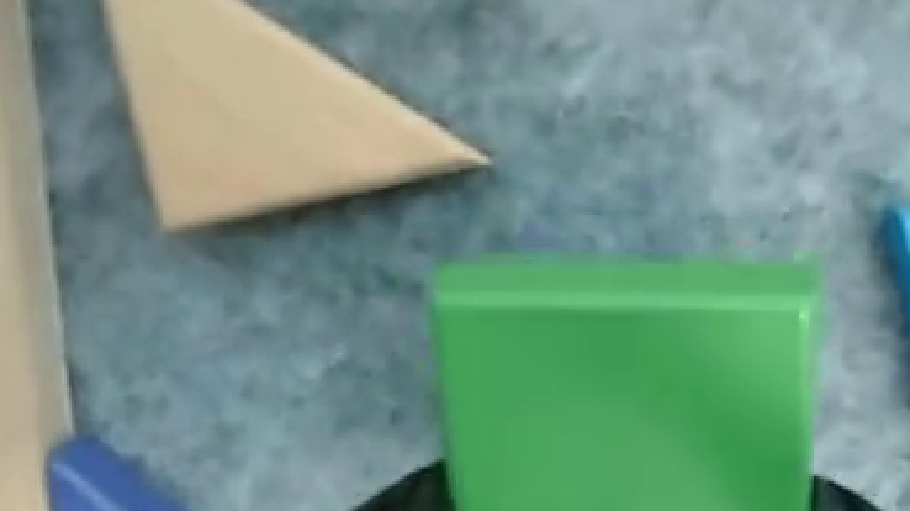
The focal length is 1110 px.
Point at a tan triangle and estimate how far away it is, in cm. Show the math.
Position in the image: (252, 124)
Edges: (162, 222), (284, 30)
Size in pixels = sqrt((284 - 162)^2 + (222 - 30)^2) = 227 px
Physical size ≈ 2.3 cm
Depth = focal length * physical size / size in pixels = 1110 * 2.3 / 227 = 11.2 cm
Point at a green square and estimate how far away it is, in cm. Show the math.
Position in the image: (625, 398)
Edges: (446, 429), (808, 438)
Size in pixels = sqrt((808 - 446)^2 + (438 - 429)^2) = 362 px
Physical size ≈ 3.4 cm
Depth = focal length * physical size / size in pixels = 1110 * 3.4 / 362 = 10.4 cm
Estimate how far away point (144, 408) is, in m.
0.128
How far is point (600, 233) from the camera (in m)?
0.126
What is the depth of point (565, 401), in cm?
10.4
